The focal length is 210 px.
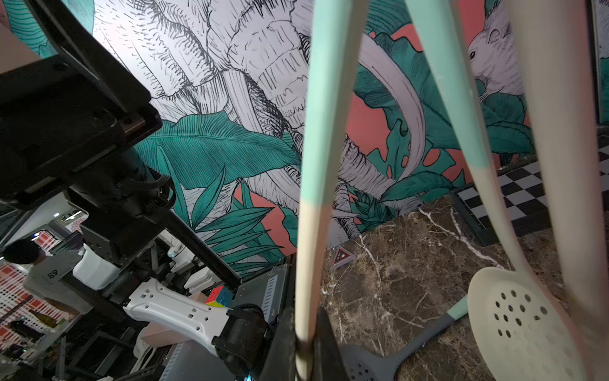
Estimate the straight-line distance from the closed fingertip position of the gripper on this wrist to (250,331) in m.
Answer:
0.345

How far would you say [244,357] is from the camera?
35.4cm

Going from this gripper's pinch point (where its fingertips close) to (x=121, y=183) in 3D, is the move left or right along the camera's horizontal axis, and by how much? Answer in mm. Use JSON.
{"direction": "left", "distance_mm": 154}

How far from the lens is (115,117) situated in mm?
156

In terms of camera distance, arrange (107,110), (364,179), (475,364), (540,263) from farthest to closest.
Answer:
(364,179)
(540,263)
(475,364)
(107,110)

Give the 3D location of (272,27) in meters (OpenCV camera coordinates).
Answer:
(-0.060, -0.320, 0.433)

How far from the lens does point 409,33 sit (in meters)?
0.426

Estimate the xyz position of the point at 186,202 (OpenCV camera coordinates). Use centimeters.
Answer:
(-35.4, 2.0, 65.4)

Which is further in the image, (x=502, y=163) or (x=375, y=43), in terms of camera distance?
(x=502, y=163)

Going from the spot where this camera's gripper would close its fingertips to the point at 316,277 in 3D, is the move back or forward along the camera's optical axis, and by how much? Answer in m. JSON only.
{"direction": "back", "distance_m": 0.030}

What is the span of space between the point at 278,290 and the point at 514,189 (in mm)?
571

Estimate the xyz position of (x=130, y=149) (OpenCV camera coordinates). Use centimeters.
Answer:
(-14.3, -3.6, 17.7)

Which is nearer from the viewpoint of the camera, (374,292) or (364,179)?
(374,292)

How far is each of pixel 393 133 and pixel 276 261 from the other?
51.9 centimetres

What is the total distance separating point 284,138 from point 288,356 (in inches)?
19.90

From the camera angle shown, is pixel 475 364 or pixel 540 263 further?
pixel 540 263

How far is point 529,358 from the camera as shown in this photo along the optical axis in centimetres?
17.0

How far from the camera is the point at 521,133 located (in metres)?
0.494

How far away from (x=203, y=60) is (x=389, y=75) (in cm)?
41.0

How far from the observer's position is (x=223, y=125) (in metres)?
0.533

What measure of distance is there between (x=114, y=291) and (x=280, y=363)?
0.448 m

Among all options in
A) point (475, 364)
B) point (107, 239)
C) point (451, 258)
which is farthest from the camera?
point (451, 258)

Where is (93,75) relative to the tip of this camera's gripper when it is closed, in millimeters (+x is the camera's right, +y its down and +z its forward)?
(-130, -120, 36)

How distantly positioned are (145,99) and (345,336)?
1.469ft

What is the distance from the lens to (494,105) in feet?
1.552

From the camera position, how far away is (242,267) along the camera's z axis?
0.764 meters

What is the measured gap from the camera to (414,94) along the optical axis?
0.473 meters
